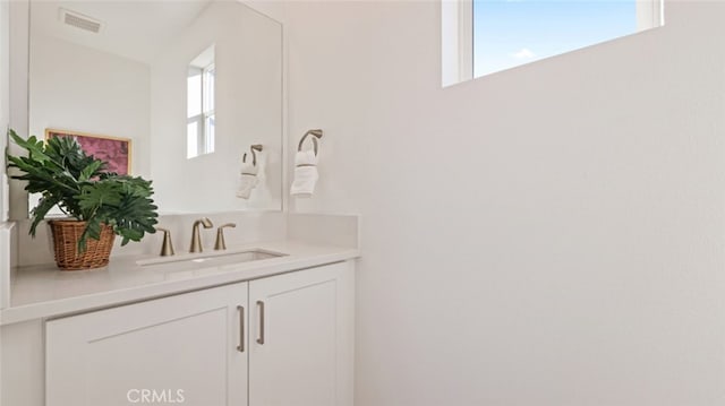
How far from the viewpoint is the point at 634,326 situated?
0.85m

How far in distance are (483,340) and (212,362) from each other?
0.85 m

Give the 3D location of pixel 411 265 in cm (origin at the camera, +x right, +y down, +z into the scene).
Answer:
(19, 24, 131)

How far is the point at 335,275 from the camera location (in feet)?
4.61

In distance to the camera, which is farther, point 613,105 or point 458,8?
point 458,8

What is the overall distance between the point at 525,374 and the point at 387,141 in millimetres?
923

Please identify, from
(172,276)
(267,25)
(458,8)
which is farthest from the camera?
(267,25)

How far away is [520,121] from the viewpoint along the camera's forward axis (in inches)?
40.7

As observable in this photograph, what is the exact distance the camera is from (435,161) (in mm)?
1234

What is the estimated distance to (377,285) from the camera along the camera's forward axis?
56.0 inches

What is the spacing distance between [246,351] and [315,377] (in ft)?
1.17

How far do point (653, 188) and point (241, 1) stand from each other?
181 cm

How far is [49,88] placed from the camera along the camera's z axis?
3.69 feet

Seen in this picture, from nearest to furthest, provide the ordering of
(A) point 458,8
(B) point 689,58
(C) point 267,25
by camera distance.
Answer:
(B) point 689,58, (A) point 458,8, (C) point 267,25

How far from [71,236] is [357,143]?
103cm

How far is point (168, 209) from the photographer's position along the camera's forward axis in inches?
54.9

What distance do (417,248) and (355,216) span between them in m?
0.33

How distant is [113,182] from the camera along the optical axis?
1003mm

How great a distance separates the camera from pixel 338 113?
5.17 feet

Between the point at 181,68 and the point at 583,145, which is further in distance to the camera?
the point at 181,68

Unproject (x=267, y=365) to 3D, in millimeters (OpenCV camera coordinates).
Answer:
(-318, 549, 1156)

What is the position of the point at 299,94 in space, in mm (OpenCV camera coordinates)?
(-325, -562, 1775)

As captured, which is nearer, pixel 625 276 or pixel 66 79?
pixel 625 276
